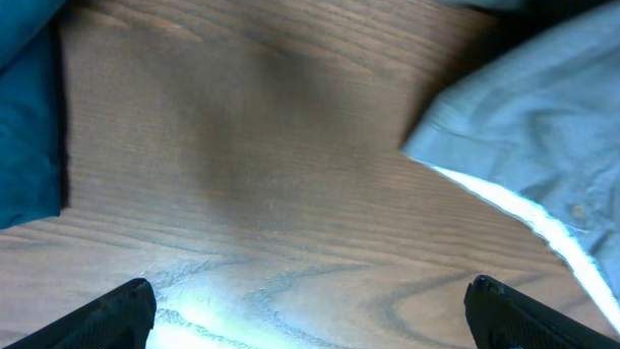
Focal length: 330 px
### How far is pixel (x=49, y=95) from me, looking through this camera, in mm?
235 mm

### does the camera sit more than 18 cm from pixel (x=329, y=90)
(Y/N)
Y

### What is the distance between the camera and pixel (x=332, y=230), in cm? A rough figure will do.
30 cm

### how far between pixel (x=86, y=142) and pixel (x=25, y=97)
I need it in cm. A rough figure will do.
5 cm

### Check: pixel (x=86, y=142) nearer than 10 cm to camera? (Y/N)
N

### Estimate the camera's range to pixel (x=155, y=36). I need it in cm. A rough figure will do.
28 cm

